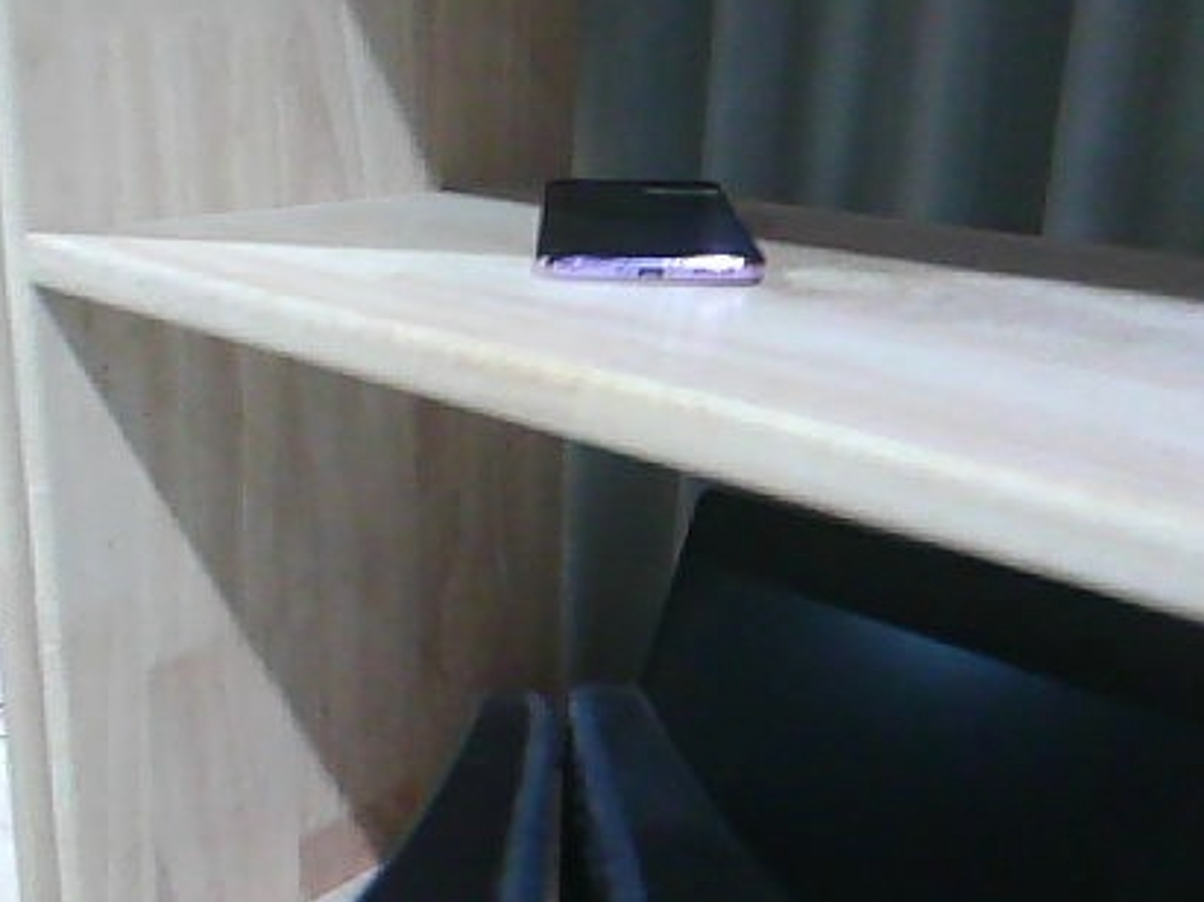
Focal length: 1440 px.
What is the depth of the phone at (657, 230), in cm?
51.2
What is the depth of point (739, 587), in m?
0.630
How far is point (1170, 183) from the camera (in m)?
0.587
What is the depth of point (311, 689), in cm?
66.1
